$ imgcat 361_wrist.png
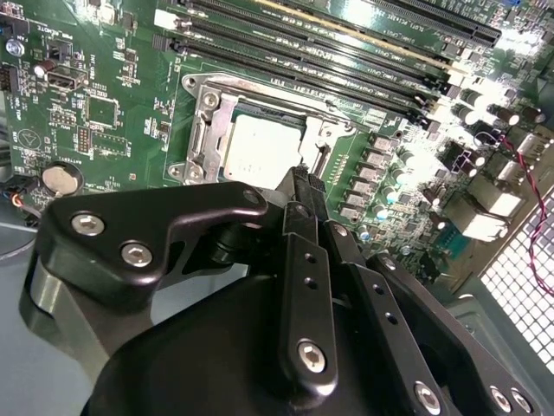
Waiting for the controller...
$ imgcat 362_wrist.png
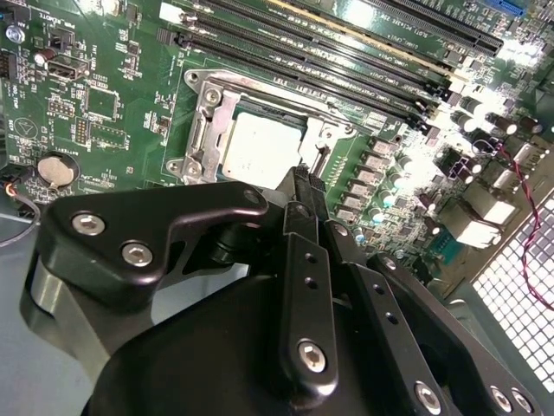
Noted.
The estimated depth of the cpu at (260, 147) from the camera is 20.1 cm.
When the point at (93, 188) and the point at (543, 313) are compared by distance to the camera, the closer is the point at (543, 313).
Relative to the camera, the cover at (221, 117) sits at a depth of 19.1 cm.
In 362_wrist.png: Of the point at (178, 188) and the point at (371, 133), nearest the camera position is the point at (178, 188).
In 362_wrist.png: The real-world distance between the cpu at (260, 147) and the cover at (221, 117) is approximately 2.8 cm.
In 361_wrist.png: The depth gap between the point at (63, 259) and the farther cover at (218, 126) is 12.6 cm.
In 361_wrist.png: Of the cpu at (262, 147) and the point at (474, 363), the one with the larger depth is the cpu at (262, 147).
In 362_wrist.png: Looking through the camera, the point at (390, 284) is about 11.2 cm away.
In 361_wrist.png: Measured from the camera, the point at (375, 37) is 17.8 cm away.
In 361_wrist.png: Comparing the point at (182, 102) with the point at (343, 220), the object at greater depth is the point at (343, 220).
